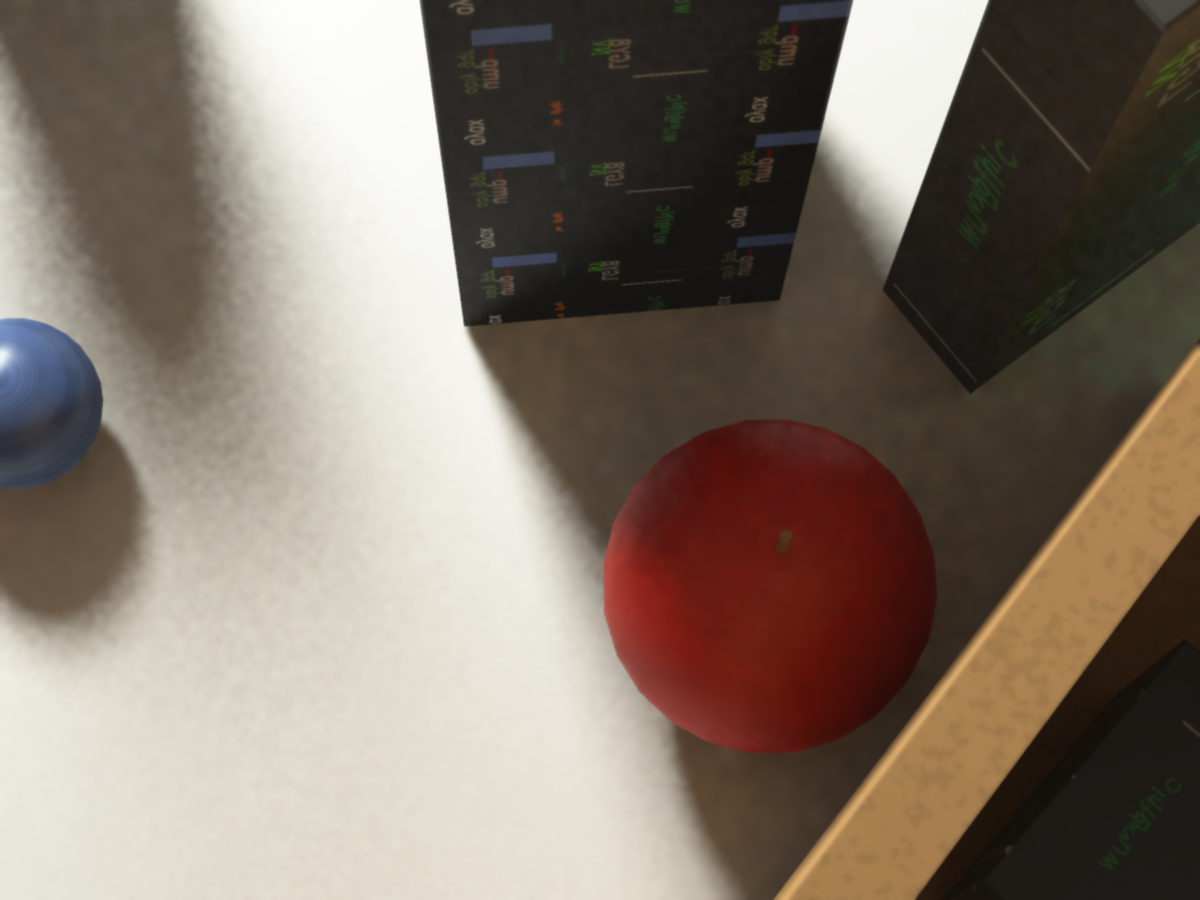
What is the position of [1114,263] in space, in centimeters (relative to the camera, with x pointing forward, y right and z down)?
(53.9, 12.0, -4.4)

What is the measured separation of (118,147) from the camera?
577 millimetres

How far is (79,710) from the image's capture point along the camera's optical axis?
537 mm

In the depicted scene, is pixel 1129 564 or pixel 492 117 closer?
pixel 1129 564

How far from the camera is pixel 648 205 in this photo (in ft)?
1.642

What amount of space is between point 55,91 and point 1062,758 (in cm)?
29.6

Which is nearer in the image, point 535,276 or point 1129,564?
point 1129,564

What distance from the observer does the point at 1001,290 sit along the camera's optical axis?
0.503 m

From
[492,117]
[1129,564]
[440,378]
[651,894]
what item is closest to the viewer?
[1129,564]

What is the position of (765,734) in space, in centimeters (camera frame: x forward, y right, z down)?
(49.2, 3.5, 6.1)

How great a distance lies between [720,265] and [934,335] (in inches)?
2.25

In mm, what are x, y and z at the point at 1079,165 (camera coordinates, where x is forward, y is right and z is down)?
(432, 90, -53)

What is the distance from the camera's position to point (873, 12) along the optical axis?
59.0 cm

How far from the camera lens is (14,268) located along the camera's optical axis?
56.8 centimetres

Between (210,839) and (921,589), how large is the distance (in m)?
0.172

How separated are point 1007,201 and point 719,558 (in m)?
0.094

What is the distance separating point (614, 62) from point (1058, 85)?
0.082m

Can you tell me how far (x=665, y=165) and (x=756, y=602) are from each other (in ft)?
0.304

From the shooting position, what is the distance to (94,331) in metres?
0.563

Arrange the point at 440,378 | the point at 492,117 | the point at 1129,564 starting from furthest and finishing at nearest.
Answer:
1. the point at 440,378
2. the point at 492,117
3. the point at 1129,564

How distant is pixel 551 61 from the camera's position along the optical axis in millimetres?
429

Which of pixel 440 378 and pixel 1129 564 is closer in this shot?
pixel 1129 564

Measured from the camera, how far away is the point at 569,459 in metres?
0.555
